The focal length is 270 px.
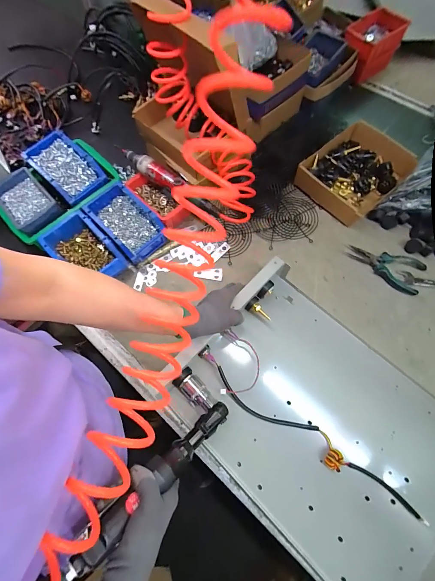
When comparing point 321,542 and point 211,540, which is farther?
point 211,540

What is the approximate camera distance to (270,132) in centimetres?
69.3

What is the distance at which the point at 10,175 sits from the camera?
1.967 ft

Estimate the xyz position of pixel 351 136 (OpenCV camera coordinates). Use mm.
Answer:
(323, -372, 651)

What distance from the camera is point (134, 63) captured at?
2.308 ft

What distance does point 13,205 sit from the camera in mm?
587

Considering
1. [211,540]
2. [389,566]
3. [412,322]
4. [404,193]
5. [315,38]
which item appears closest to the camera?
[389,566]

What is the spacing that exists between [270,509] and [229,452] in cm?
10.1

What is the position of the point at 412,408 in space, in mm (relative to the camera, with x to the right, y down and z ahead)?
(334, 202, 462)

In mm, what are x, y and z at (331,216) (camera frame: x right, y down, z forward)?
(259, -167, 612)

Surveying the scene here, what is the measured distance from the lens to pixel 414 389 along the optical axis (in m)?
0.472

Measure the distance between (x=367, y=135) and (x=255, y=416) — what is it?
2.246 ft

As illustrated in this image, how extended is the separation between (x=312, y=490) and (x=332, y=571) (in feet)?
0.330

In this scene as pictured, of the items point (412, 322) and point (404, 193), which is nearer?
point (412, 322)

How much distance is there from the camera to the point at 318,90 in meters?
0.681

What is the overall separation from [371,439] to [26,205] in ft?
2.671

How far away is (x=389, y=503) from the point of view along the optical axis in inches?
16.31

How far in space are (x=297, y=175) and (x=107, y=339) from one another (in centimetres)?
55.0

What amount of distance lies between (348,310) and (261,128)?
0.475 m

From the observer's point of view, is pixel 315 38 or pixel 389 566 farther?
pixel 315 38

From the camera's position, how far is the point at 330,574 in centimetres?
39.4

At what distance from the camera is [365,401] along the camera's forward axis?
474mm

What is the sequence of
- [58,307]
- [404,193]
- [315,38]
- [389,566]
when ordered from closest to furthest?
[58,307] < [389,566] < [404,193] < [315,38]
